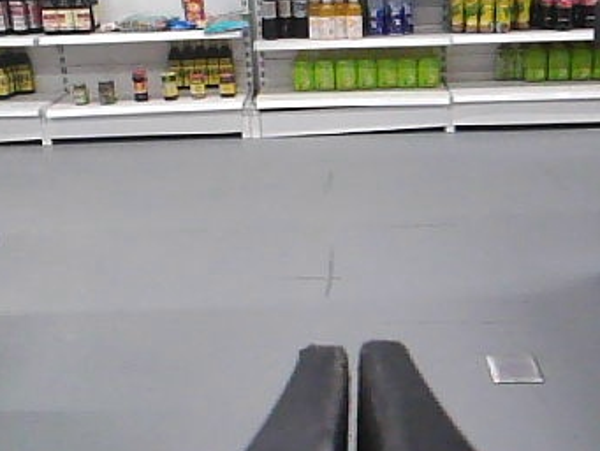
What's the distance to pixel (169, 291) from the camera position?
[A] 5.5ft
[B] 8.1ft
B
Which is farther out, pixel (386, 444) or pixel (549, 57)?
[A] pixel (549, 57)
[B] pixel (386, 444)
A
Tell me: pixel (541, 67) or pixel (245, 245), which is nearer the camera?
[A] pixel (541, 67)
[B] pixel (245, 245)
B
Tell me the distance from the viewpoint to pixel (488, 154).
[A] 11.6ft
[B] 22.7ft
A
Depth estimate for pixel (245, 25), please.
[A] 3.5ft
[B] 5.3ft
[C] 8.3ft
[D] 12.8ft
D
